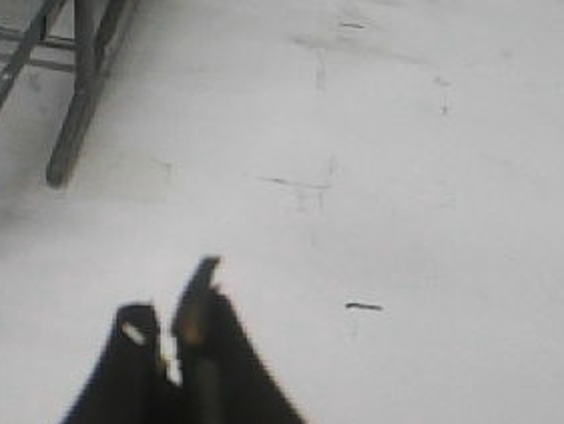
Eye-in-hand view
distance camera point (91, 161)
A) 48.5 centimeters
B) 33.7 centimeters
A
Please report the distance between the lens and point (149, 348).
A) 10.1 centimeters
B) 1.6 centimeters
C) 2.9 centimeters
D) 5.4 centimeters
A
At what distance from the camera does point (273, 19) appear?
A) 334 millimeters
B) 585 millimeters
B
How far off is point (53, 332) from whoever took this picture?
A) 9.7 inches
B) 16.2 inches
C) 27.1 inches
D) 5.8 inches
B
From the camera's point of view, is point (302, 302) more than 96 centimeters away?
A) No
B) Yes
A
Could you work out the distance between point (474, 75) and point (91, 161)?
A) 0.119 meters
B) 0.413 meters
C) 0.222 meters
C
